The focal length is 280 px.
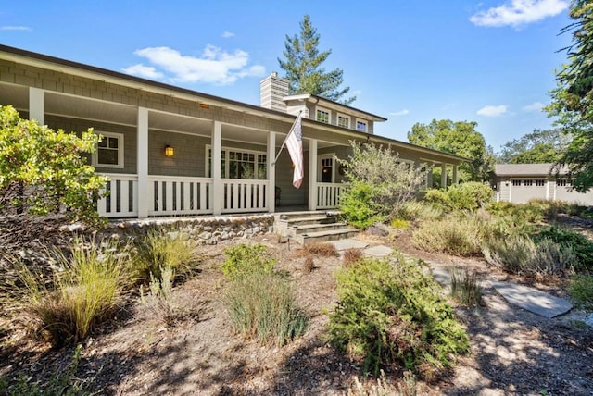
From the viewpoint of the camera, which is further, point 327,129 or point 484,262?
point 327,129

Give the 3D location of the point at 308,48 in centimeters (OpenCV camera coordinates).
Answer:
(112, -1444, 2673)

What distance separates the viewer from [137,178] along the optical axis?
6.11 m

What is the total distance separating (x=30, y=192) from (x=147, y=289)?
6.69 ft

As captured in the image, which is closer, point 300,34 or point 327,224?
point 327,224

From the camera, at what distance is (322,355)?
2.57m

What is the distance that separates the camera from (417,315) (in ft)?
8.21

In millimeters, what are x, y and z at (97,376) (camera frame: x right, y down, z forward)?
(-1729, 1552, 2410)

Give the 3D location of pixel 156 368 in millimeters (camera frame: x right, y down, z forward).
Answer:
(-1255, 1528, 2477)

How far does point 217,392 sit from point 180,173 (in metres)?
8.24

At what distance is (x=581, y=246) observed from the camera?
5.59m

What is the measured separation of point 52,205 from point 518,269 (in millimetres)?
7579

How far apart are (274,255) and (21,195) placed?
13.5 ft

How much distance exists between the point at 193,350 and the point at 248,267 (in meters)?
1.29

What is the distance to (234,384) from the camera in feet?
7.36

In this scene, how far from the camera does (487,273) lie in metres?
5.06

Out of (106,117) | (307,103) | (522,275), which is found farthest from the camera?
(307,103)

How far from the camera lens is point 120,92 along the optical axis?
5.78 metres

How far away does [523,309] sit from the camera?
3576 millimetres

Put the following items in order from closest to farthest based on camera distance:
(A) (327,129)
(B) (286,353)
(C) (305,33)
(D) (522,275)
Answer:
(B) (286,353), (D) (522,275), (A) (327,129), (C) (305,33)

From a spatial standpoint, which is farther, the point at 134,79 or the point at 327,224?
the point at 327,224

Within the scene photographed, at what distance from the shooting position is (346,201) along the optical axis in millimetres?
8773

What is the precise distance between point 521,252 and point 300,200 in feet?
28.7
